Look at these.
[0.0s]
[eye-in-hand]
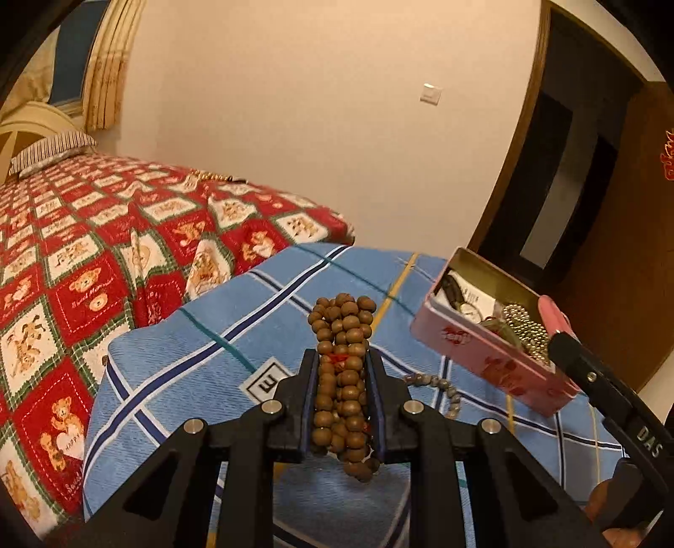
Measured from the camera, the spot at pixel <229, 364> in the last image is 6.0 inches away.
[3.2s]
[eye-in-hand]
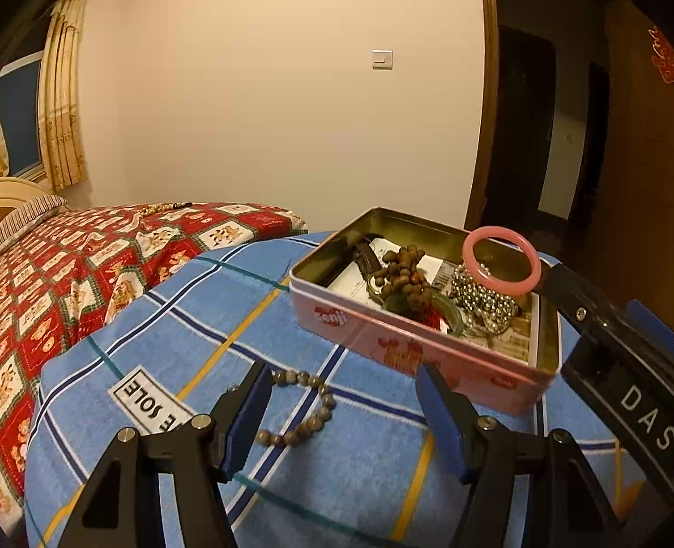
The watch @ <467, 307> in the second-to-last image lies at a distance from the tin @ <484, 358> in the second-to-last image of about 3.3 inches.
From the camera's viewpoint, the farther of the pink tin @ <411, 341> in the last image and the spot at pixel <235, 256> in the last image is the spot at pixel <235, 256> in the last image.
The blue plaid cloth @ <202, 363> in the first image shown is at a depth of 5.6 inches.
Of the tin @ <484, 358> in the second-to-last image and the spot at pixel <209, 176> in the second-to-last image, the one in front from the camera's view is the tin @ <484, 358> in the second-to-last image.
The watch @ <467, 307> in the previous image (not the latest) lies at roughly 10.8 inches from the camera.
